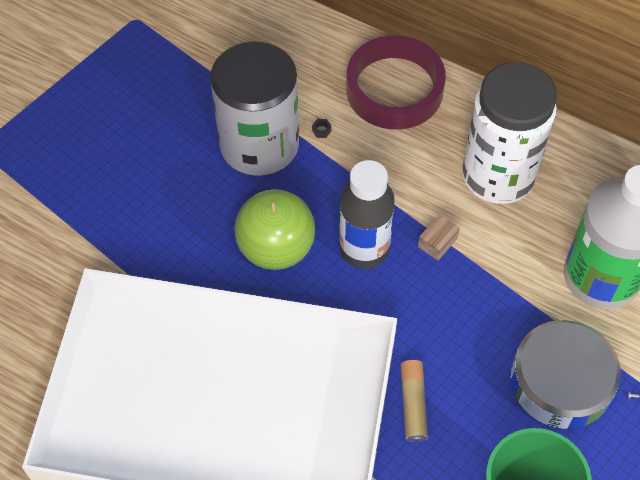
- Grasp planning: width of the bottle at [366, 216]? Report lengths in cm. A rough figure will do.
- 4 cm.
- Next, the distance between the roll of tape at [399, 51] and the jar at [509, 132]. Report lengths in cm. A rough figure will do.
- 21 cm.
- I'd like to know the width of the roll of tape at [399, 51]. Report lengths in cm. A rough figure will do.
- 9 cm.
